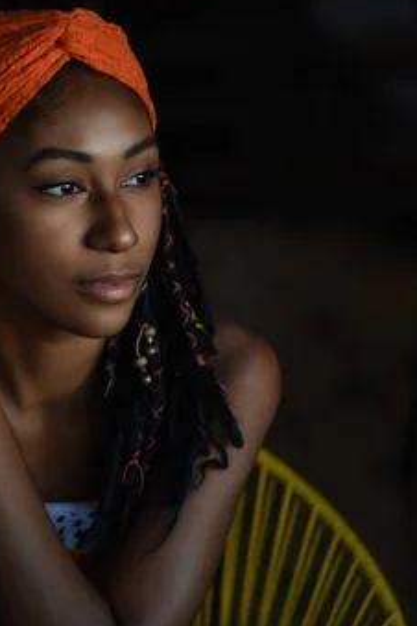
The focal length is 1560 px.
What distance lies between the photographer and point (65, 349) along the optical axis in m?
1.46

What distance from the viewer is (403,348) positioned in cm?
407

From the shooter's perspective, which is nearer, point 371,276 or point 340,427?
point 340,427

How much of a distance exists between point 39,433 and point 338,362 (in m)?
2.48

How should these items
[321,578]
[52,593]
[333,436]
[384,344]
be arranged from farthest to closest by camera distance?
[384,344] → [333,436] → [321,578] → [52,593]

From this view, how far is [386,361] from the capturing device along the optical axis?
398 cm

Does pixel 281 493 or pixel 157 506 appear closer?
pixel 157 506

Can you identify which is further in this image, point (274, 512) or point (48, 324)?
point (274, 512)

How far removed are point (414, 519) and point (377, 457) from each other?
325mm

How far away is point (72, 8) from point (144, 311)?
0.29 metres

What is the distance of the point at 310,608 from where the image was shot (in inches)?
64.8

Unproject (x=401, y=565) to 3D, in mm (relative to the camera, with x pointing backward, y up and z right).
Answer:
(-2846, -458, 349)

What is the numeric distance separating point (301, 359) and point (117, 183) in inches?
104

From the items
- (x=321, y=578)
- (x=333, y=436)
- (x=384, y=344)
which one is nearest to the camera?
(x=321, y=578)

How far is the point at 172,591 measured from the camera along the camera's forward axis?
1378 mm

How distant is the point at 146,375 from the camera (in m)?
1.47

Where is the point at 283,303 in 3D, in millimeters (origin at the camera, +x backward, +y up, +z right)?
(-4379, 26, 209)

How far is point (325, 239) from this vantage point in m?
5.08

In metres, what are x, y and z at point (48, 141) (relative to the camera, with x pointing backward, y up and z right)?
(-1.31, 0.14, -0.13)

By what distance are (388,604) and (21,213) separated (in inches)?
23.1

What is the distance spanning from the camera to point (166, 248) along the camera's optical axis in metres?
1.47

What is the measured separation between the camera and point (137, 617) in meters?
1.36

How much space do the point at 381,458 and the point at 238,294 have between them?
114 centimetres
